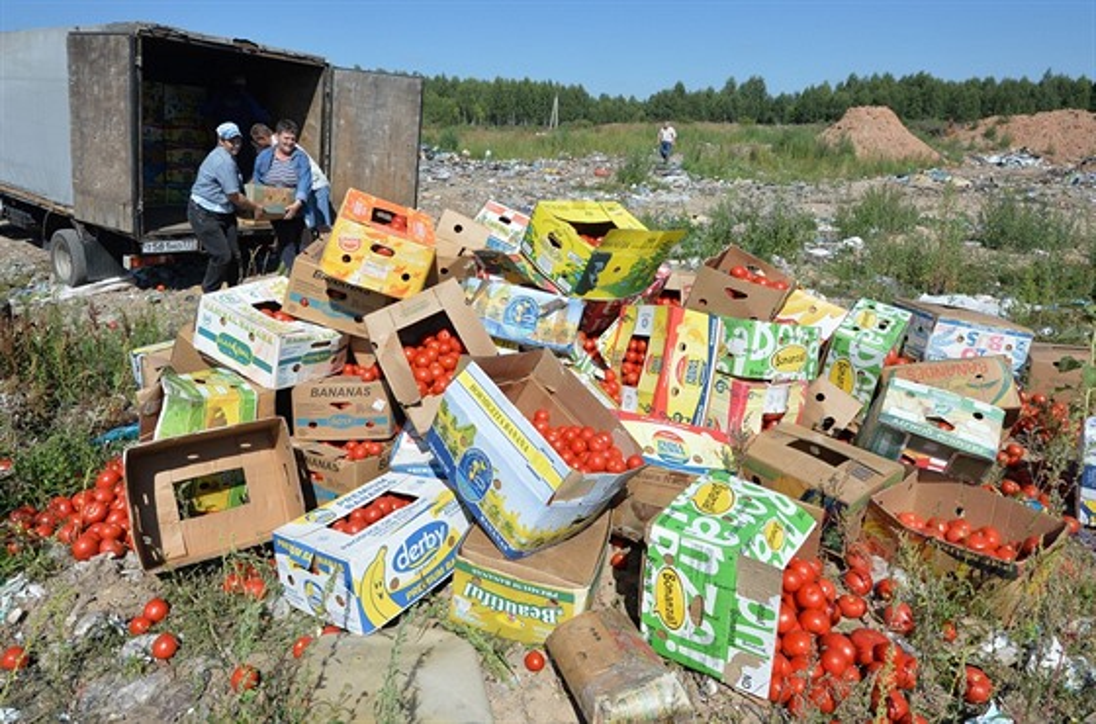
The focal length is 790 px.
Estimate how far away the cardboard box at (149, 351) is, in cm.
461.3
